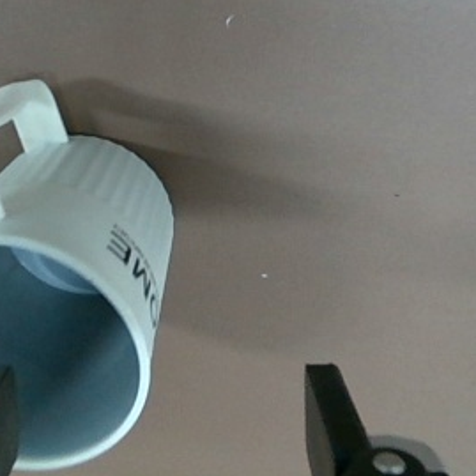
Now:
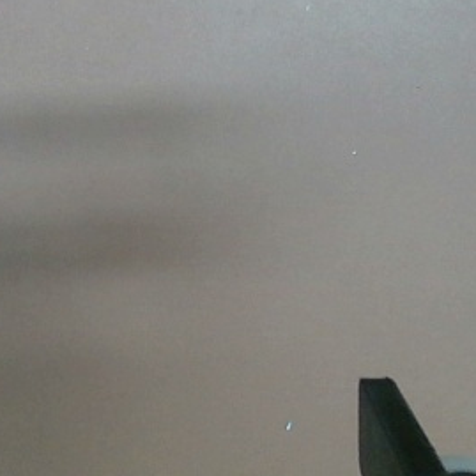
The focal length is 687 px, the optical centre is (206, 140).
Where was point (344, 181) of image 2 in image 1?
[229, 313]
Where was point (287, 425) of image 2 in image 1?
out of view
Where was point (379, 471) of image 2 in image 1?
on the gripper
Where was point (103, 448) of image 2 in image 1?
out of view
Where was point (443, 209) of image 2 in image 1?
[378, 382]
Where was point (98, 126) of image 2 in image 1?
out of view
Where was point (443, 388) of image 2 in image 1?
out of view
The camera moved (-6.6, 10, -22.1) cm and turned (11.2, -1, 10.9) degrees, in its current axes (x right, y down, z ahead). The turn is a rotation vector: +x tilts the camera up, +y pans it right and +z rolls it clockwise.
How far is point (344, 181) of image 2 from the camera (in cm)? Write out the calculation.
In image 1: (229, 313)
Lens distortion: small
Corrected for the turn = (229, 313) rotated by (-11.2, 1, -10.9) degrees = (291, 455)
Disparity in y = 455 - 181 = 274 px
Pixels from centre = 455 - 140 = 315 px
Depth = (focal length * move down - pixels from centre * move ahead) / disparity = (687 * 10 - 315 * (-22.1)) / 274 = (6870 - (-6961.5)) / 274 = 13831.5 / 274 = 50.5 cm
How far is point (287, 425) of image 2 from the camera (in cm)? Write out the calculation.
In image 1: out of view, so can't triangulate
Estimated depth: about 54.1 cm
